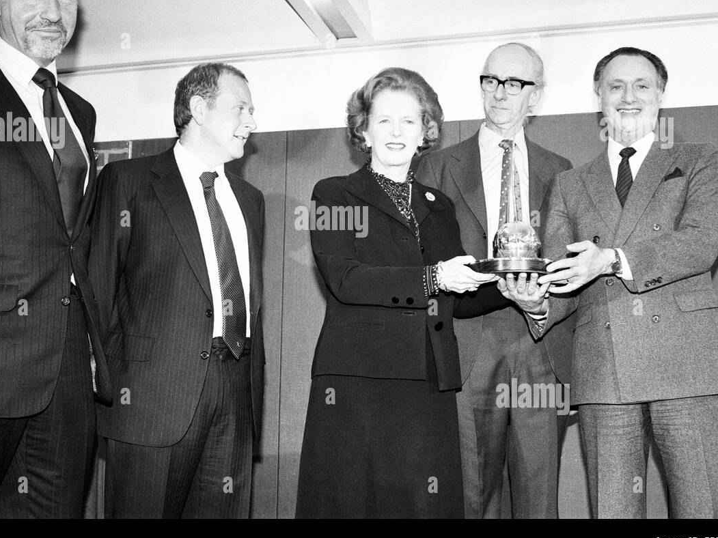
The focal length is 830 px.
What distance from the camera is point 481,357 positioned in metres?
2.60

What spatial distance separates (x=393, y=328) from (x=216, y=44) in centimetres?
187

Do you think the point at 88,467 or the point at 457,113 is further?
the point at 457,113

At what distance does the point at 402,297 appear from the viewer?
2432 mm

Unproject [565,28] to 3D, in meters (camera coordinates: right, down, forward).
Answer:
(0.85, -0.99, 3.42)

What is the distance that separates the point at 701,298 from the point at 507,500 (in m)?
0.95

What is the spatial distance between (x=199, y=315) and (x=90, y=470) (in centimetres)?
58

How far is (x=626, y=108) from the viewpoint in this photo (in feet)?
8.76

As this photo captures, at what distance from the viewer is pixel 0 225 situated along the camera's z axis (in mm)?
2194

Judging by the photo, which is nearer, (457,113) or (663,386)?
(663,386)

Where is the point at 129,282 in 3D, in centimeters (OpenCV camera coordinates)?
(-70, 4, 250)

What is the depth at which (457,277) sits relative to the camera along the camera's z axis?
2.38m

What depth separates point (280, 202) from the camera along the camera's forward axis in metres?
3.69

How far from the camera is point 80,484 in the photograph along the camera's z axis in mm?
2258

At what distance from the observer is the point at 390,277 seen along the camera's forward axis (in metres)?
2.43

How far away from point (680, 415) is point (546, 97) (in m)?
1.55

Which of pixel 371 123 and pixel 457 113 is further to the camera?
pixel 457 113

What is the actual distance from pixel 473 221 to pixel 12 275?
142 cm

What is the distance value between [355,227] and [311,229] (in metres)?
0.14

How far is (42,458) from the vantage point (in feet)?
7.17

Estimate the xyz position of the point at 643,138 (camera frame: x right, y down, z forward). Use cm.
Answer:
(90, -41, 266)
